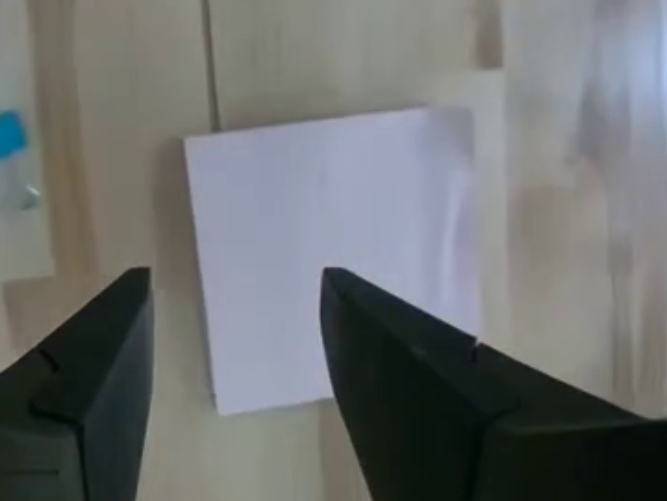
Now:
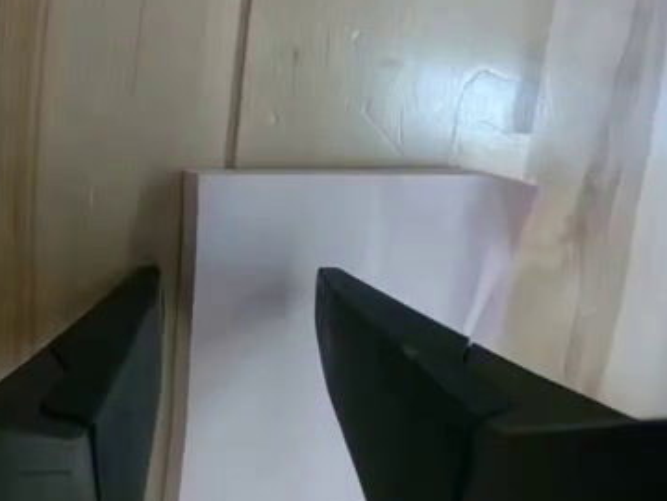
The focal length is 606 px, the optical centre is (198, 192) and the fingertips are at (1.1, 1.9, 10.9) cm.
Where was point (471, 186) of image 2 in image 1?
[420, 119]
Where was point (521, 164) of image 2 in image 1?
[498, 86]
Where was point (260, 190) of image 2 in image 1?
[237, 147]
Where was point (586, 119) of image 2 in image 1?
[568, 39]
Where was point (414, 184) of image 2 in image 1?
[365, 124]
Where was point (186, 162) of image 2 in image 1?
[182, 127]
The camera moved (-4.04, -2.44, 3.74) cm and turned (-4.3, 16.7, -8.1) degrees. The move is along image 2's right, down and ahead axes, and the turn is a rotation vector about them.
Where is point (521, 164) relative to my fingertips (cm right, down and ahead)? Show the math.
In image 1: (498, 86)
Lens distortion: small
Corrected for the turn = (498, 86) rotated by (4.3, -16.7, 8.1) degrees = (317, 79)
Parallax in x = 317 - 521 = -204 px
Pixels from centre = 317 - 198 = 119 px
Depth = (focal length * move right - pixels from centre * move ahead) / parallax = (606 * (-4.04) - 119 * 3.74) / (-204) = (-2448.24 - 445.06) / (-204) = -2893.3 / (-204) = 14.2 cm
Right of the camera = (x - centre x) * depth / focal length = (521 - 198) * 14.2 / 606 = 7.6 cm
Down from the camera = (y - centre y) * depth / focal length = (164 - 192) * 14.2 / 606 = -0.7 cm
Offset = (right, down, depth) - fingertips = (7.6, -0.7, 14.2) - (1.1, 1.9, 10.9) = (6.5, -2.6, 3.3) cm
Between the fingers? no
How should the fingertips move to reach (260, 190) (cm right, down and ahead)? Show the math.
In image 1: (237, 147)
Lens distortion: small
Corrected for the turn = (237, 147) rotated by (4.3, -16.7, 8.1) degrees = (68, 93)
Parallax in x = 68 - 260 = -192 px
Pixels from centre = 68 - 198 = -130 px
Depth = (focal length * move right - pixels from centre * move ahead) / parallax = (606 * (-4.04) - (-130) * 3.74) / (-192) = (-2448.24 - (-486.2)) / (-192) = -1962.04 / (-192) = 10.2 cm
Right of the camera = (x - centre x) * depth / focal length = (260 - 198) * 10.2 / 606 = 1.0 cm
Down from the camera = (y - centre y) * depth / focal length = (190 - 192) * 10.2 / 606 = 0.0 cm
Offset = (right, down, depth) - fingertips = (1.0, 0.0, 10.2) - (1.1, 1.9, 10.9) = (-0.1, -1.9, -0.7) cm
Between the fingers? no
